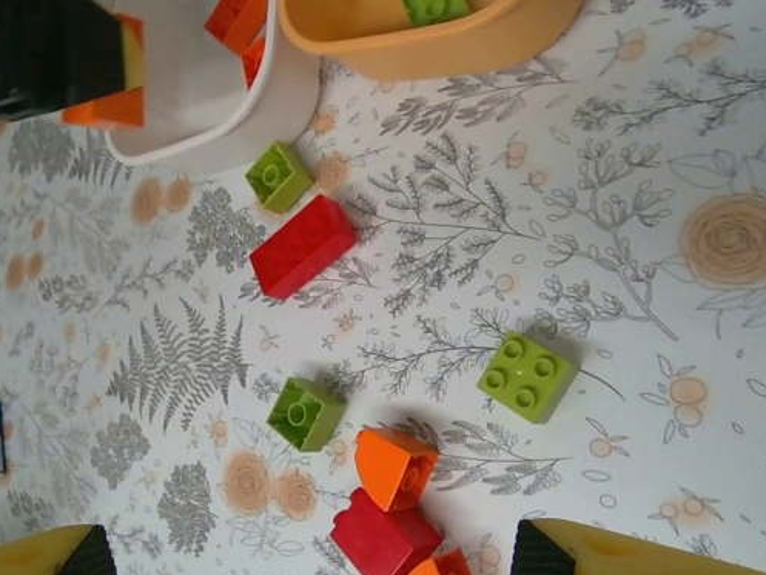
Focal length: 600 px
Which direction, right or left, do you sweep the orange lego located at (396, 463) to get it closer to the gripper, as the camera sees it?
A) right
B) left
B)
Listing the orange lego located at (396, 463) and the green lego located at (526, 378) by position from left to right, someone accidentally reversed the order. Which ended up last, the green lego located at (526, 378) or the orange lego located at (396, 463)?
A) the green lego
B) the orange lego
B)
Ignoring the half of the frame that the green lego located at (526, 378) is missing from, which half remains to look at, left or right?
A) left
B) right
B)
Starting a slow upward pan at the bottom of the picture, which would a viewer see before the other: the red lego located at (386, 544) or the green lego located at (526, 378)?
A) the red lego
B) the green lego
A)
